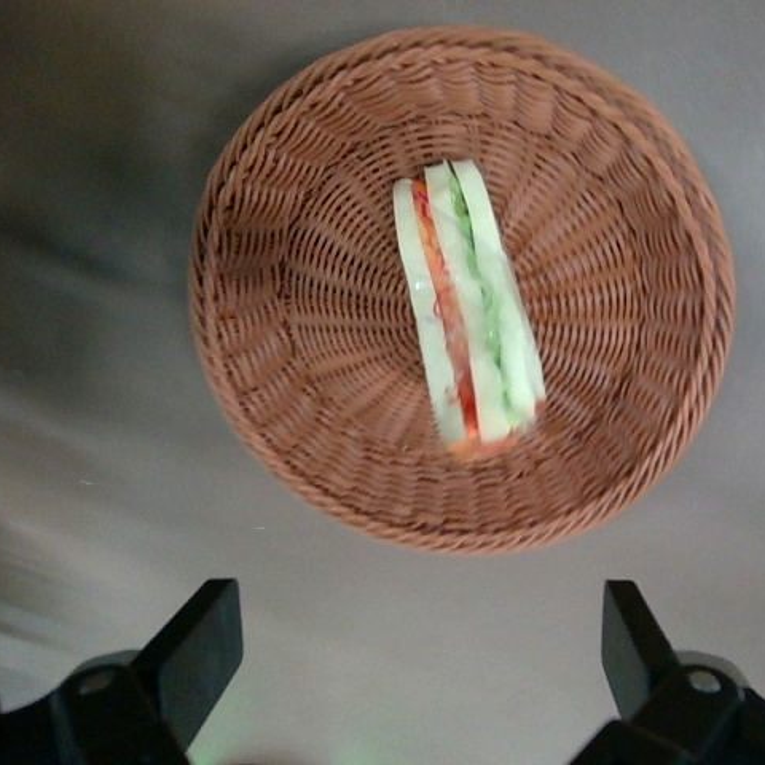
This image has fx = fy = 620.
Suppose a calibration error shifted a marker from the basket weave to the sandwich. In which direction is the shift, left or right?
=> Right.
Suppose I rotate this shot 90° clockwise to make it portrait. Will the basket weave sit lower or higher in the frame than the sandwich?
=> Higher.
